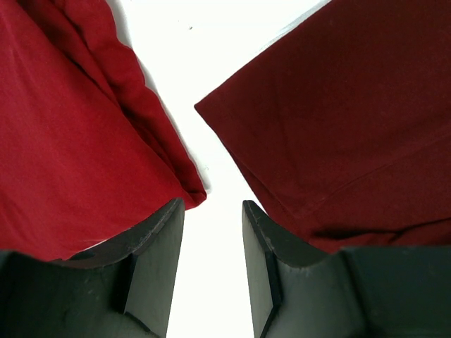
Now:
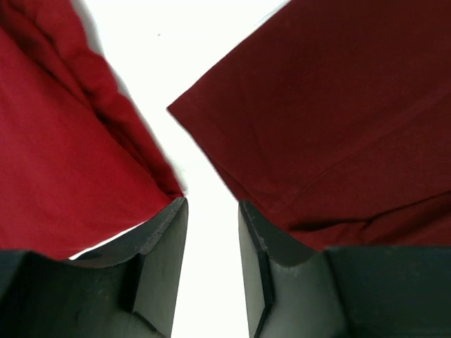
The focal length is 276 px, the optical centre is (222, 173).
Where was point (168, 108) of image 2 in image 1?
[195, 106]
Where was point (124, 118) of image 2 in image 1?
[150, 114]
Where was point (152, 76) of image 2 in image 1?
[181, 71]
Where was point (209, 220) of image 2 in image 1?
[230, 219]
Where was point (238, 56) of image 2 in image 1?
[274, 55]
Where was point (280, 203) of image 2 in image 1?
[306, 208]
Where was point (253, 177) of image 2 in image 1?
[279, 181]
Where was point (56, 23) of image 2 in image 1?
[86, 13]
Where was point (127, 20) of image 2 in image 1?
[158, 11]
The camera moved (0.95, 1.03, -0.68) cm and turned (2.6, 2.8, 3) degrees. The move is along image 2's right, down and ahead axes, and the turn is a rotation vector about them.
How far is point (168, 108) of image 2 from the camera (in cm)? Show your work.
Match in image 1: (195, 106)
Lens distortion: small
Corrected for the turn = (195, 106) rotated by (-2.6, -2.8, -3) degrees = (179, 121)
Shift in y = 121 - 108 = 13 px
Pixels from centre = 121 - 173 = -52 px
Depth = (focal length * move down - pixels from centre * move ahead) / shift = (276 * 1.03 - (-52) * (-0.68)) / 13 = (284.28 - 35.36) / 13 = 248.92 / 13 = 19.1 cm
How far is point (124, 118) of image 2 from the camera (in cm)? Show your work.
Match in image 1: (150, 114)
Lens distortion: small
Corrected for the turn = (150, 114) rotated by (-2.6, -2.8, -3) degrees = (133, 130)
Shift in y = 130 - 118 = 12 px
Pixels from centre = 130 - 173 = -43 px
Depth = (focal length * move down - pixels from centre * move ahead) / shift = (276 * 1.03 - (-43) * (-0.68)) / 12 = (284.28 - 29.24) / 12 = 255.04 / 12 = 21.3 cm
